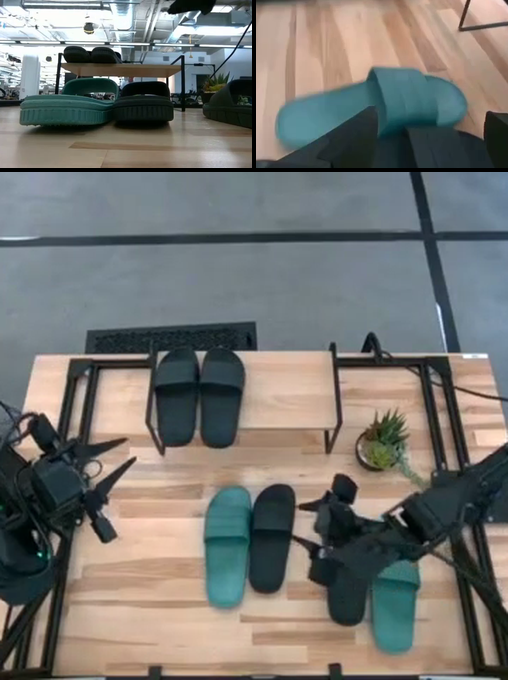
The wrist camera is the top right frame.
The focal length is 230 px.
### fingers to the mid-table black slide located at (429, 158) how far
Measure in millimeters.
About 150 millimeters straight-line.

